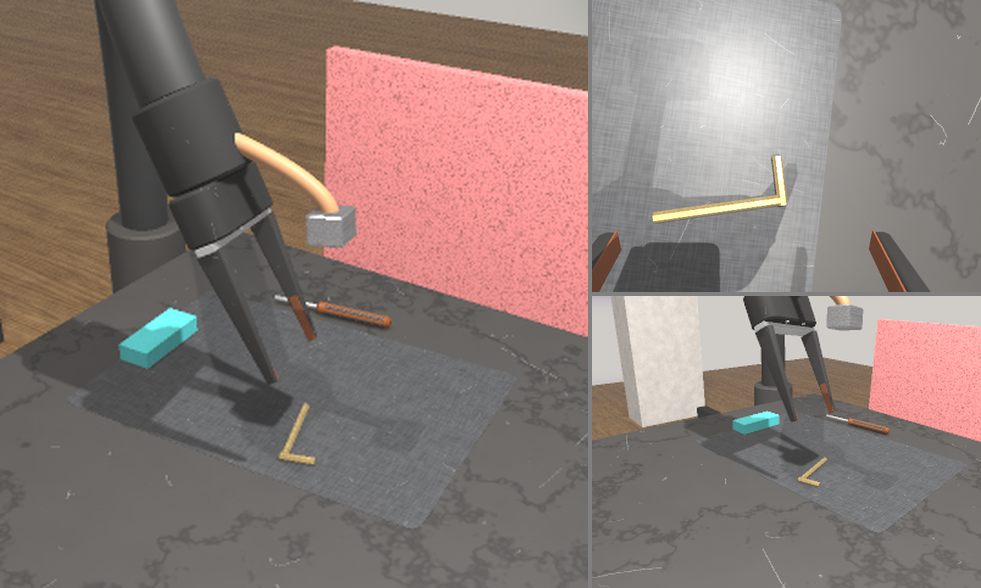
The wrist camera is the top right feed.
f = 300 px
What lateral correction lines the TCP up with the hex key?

1.0 cm to the left

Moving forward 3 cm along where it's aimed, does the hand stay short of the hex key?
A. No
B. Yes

B

